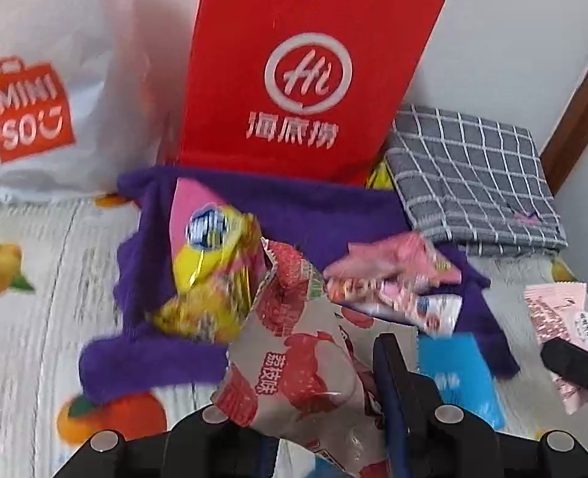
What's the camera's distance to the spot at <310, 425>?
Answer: 78 millimetres.
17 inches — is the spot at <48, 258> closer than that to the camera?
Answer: Yes.
